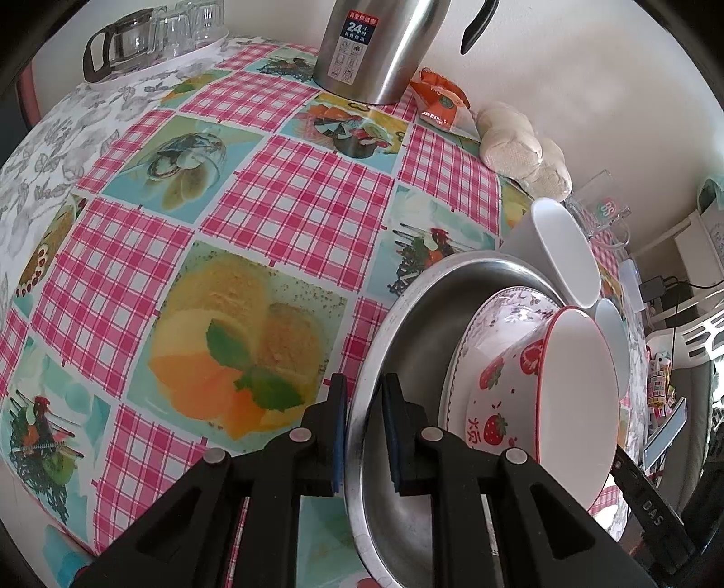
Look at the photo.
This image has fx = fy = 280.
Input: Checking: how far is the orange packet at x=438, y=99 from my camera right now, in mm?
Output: 257 mm
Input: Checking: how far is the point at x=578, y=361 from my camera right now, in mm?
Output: 114 mm
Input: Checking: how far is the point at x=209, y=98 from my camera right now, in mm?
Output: 204 mm
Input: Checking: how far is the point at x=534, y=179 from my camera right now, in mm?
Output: 285 mm
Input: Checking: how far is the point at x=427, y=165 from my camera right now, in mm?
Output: 255 mm
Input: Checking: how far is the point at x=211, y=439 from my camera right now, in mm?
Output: 129 mm
